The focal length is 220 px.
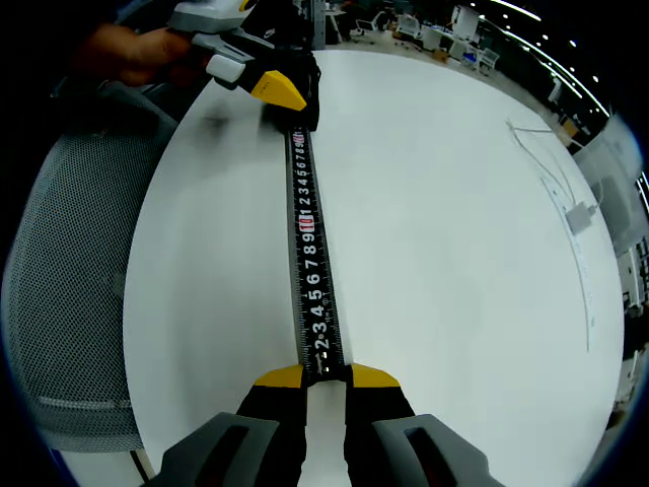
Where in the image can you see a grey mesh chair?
(71, 305)

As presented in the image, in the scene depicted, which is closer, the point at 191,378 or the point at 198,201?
the point at 191,378

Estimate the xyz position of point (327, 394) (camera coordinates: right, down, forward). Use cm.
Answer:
(0.1, 8.6, 11.5)

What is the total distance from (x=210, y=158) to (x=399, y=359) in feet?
0.792

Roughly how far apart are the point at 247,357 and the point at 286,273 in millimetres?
63

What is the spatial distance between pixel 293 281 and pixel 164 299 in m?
0.111

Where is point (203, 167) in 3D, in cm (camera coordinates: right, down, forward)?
(-12.2, -8.9, 17.6)

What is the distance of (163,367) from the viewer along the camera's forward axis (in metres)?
0.116

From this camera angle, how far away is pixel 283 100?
0.149m

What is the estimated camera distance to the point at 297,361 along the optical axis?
0.404ft

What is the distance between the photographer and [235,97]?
8.55 inches

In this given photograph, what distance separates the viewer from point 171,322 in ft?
0.423

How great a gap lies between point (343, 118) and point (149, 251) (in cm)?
23.3

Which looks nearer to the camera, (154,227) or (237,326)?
(237,326)

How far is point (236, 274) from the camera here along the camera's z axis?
141mm

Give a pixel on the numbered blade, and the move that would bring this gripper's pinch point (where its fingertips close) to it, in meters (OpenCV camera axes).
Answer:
[306, 255], offset (-0.015, -0.063, 0.002)

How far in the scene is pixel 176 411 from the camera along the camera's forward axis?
105mm

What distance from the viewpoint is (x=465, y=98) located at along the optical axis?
0.753 ft
